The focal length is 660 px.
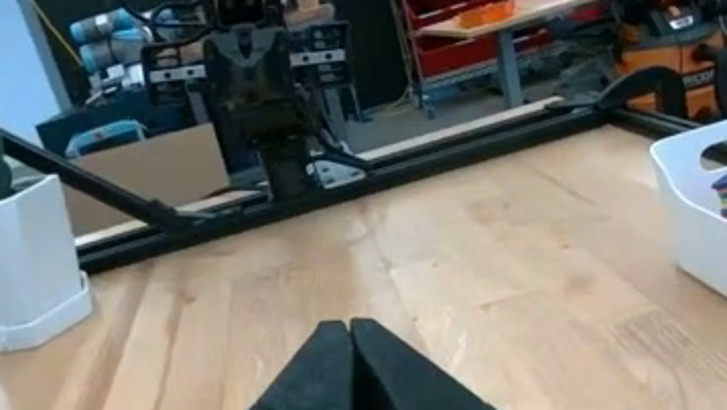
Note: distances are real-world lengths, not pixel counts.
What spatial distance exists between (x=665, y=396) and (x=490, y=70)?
4.117 metres

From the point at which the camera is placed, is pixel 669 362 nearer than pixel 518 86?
Yes

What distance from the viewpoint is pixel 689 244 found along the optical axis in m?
0.432

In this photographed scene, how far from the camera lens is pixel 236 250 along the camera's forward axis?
69.4cm

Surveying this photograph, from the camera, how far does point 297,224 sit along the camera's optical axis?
723mm

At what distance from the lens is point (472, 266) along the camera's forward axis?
531 millimetres

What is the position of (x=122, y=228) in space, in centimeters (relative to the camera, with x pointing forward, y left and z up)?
(82.5, 31.4, -3.0)

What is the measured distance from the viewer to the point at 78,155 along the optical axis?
2.665 m

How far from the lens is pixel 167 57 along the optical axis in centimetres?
55.5

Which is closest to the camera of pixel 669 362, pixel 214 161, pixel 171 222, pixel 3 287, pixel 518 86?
pixel 669 362

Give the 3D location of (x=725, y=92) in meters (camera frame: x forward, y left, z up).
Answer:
(3.102, -1.563, 0.486)

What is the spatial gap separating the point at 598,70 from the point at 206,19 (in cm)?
339.6

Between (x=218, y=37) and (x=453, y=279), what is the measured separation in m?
0.278

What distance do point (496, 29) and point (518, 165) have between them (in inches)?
108.21

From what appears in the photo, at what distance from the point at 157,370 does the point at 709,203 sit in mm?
394

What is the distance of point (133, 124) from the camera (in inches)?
105.69

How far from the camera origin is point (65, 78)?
4.507m

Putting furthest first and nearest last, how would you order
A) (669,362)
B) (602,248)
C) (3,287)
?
(3,287), (602,248), (669,362)

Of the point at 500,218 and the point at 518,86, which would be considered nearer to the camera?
the point at 500,218

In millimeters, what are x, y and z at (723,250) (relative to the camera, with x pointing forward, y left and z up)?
(397, -201, -27)

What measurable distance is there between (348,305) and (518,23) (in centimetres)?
301.5

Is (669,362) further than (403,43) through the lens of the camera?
No

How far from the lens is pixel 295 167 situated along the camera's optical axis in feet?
2.454
